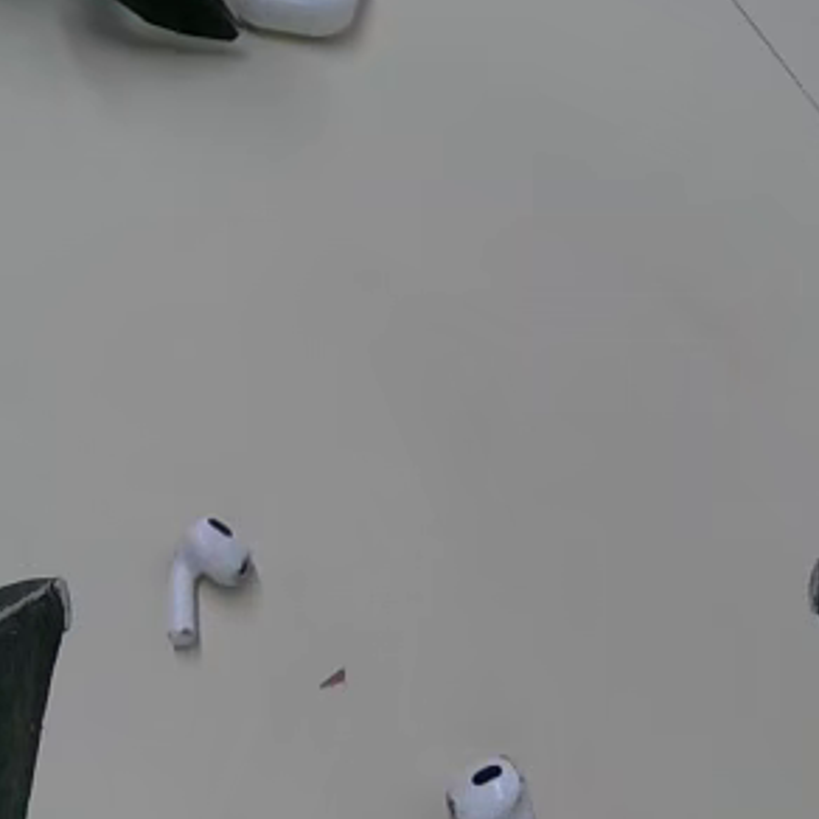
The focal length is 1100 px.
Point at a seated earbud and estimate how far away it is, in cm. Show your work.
Location: (214, 556)
Endpoints: (168, 616), (233, 534)
Size in the image = √((233 − 168)² + (616 − 534)²) = 105 px
True size ≈ 2.2 cm
Depth = focal length × true size / size in the image = 1100 × 2.2 / 105 = 23.0 cm
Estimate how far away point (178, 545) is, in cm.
25.1
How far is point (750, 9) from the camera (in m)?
0.41
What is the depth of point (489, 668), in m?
0.24
